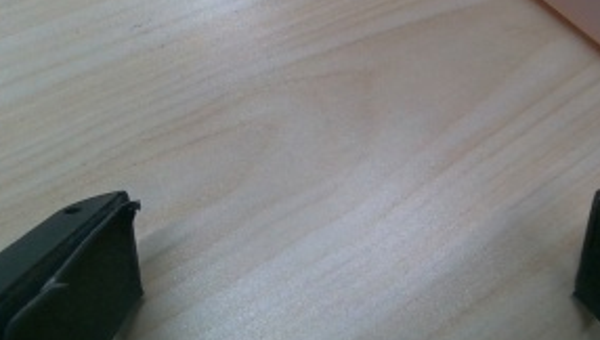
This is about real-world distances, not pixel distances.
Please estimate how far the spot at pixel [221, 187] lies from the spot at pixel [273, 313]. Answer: The distance separating the spot at pixel [221, 187] and the spot at pixel [273, 313] is roughly 1.3 inches.
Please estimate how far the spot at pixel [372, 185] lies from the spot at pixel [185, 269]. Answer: The distance separating the spot at pixel [372, 185] and the spot at pixel [185, 269] is roughly 1.9 inches.
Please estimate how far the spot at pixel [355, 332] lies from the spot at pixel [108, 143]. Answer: The distance separating the spot at pixel [355, 332] and the spot at pixel [108, 143] is roughly 3.0 inches.
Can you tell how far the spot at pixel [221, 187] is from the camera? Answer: The distance from the camera to the spot at pixel [221, 187] comes out to 4.3 inches.
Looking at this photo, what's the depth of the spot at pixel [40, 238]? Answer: In camera coordinates, the spot at pixel [40, 238] has a depth of 2.6 inches.
